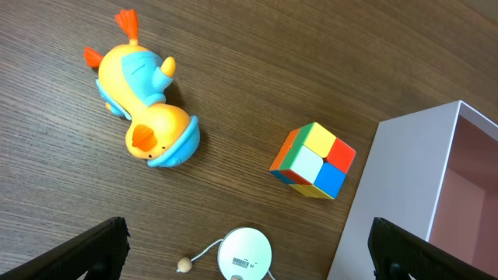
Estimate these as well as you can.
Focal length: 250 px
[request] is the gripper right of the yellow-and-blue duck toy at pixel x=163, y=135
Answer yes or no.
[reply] yes
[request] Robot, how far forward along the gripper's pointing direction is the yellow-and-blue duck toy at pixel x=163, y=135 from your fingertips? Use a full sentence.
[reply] The fingertips would come level with the yellow-and-blue duck toy at pixel x=163, y=135 after a forward move of 9.7 centimeters.
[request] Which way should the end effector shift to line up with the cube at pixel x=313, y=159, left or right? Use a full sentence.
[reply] For alignment with the cube at pixel x=313, y=159, the direction of travel is right.
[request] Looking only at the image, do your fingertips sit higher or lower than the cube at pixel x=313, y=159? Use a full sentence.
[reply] The fingertips are lower in the image.
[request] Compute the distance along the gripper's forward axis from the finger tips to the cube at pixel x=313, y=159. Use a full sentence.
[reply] The axial distance from the jaws to the cube at pixel x=313, y=159 is 11.6 centimeters.
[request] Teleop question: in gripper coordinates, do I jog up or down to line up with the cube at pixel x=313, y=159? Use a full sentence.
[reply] In the gripper's frame, the vertical direction toward the cube at pixel x=313, y=159 is down.
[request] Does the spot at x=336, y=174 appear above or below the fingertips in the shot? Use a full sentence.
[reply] In the shot, the spot at x=336, y=174 is above the fingertips.
